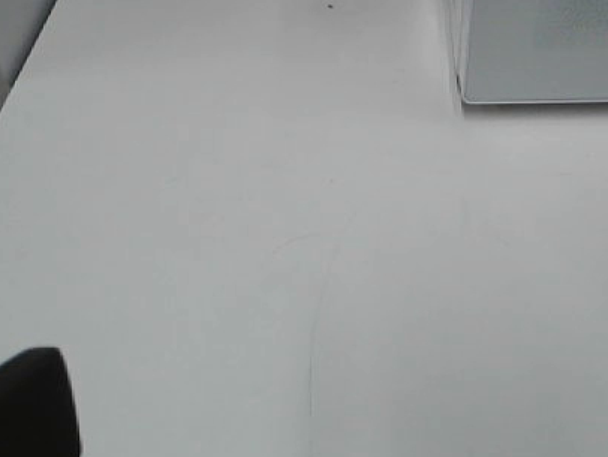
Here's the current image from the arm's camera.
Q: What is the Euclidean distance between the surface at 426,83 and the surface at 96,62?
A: 26.6 cm
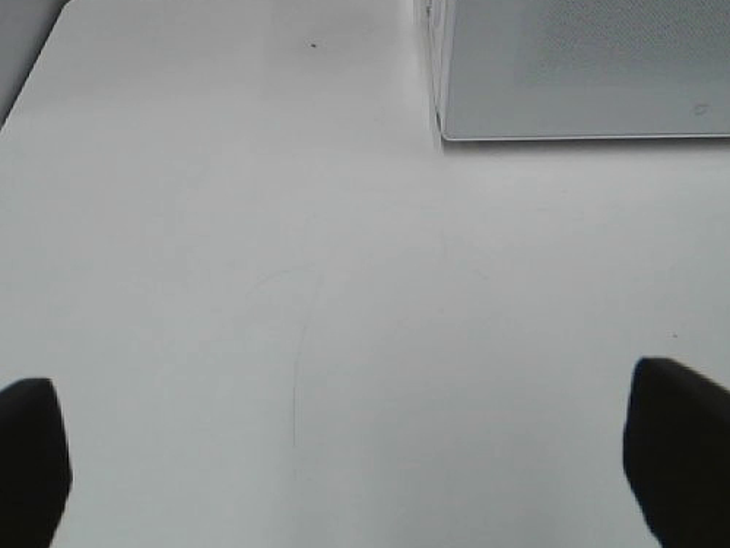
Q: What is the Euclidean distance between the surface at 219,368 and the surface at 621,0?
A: 32.5 cm
